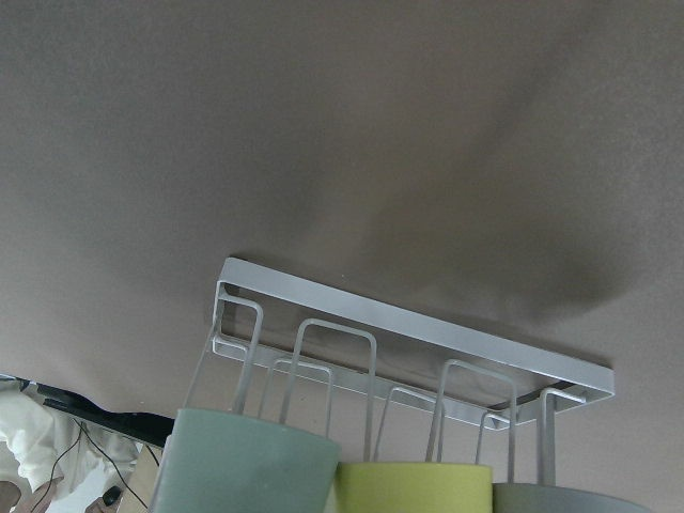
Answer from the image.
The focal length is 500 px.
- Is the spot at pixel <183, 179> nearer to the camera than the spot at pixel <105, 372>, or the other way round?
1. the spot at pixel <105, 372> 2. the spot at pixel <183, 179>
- 2.
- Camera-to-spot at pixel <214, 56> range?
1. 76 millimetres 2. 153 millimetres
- 2.
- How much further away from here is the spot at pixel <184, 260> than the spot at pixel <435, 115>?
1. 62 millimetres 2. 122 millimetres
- 2.
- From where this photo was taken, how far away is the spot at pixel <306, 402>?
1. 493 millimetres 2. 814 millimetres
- 1.
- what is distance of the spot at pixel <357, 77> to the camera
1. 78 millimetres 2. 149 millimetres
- 2.
